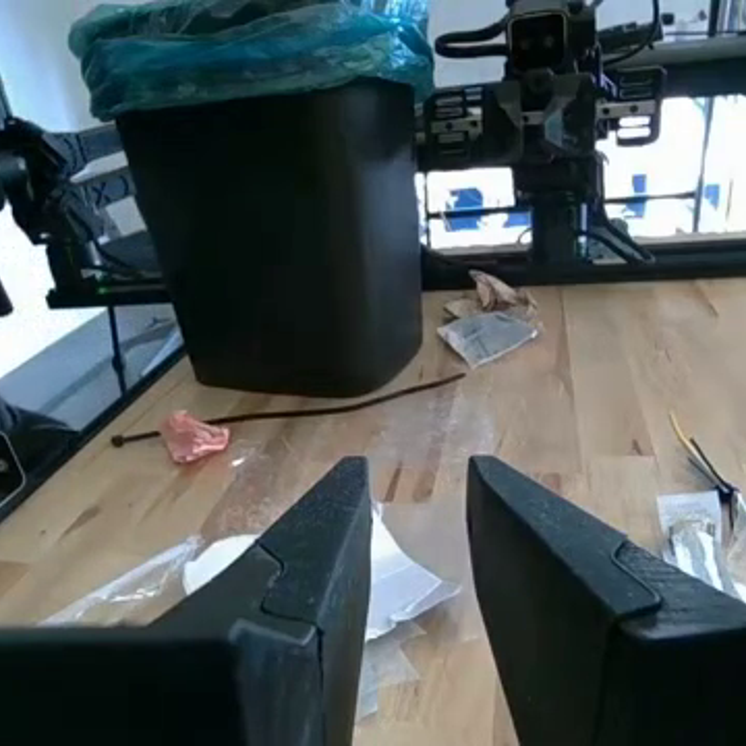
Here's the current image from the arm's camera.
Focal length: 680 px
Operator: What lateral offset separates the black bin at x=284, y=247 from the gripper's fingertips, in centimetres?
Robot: It comes to 6.5 centimetres left.
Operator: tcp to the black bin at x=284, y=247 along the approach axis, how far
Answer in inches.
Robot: That'd be 15.0 inches.
